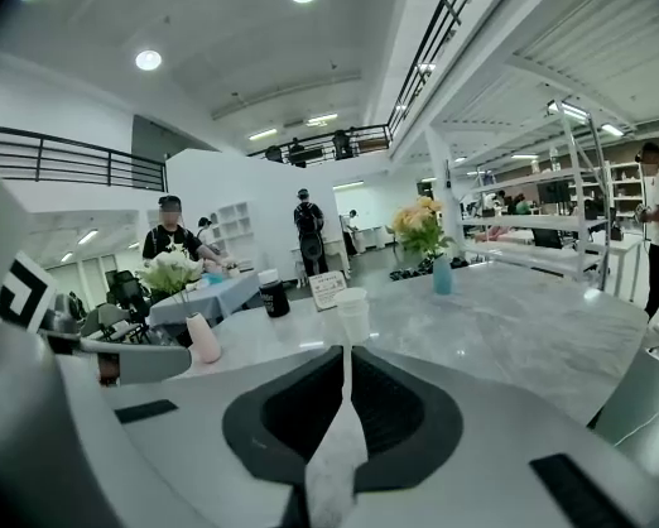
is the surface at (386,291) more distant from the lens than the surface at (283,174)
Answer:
No
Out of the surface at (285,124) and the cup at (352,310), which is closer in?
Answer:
The closer one is the cup at (352,310).
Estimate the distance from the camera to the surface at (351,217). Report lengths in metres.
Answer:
Looks like 5.32 metres.
